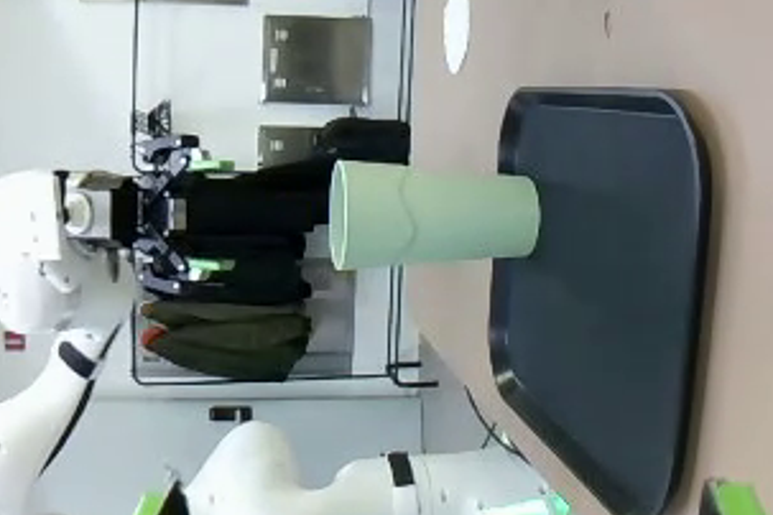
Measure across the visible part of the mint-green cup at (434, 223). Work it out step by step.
Physical size ≈ 6.7 cm
Edges: (434, 174), (434, 261)
Size in pixels = 261 - 174 = 87 px
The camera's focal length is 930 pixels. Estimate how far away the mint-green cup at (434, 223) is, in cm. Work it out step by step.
Distance = focal length * physical size / size in pixels = 930 * 6.7 / 87 = 71.6 cm
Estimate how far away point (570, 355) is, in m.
0.670
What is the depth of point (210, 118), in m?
4.243
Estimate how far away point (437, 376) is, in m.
4.512
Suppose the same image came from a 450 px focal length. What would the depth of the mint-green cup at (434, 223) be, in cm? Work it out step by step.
Distance = focal length * physical size / size in pixels = 450 * 6.7 / 87 = 34.7 cm
